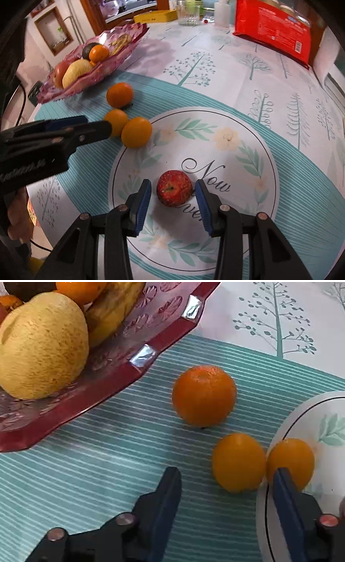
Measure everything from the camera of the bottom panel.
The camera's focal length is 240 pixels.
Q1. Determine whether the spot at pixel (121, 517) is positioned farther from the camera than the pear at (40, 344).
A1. no

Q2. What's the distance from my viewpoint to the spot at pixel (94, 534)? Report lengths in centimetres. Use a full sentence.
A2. The camera sees the spot at pixel (94, 534) at a depth of 8.3 centimetres.

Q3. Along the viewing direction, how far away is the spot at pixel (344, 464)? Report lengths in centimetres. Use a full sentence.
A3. The spot at pixel (344, 464) is at a depth of 15.2 centimetres.

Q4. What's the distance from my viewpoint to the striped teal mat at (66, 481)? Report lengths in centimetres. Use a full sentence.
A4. Looking through the camera, the striped teal mat at (66, 481) is about 14.8 centimetres away.

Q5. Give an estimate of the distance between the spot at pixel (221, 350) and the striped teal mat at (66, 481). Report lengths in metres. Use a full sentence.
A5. The segment joining the spot at pixel (221, 350) and the striped teal mat at (66, 481) has a length of 0.152 metres.

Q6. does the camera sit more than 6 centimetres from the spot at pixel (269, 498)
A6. yes

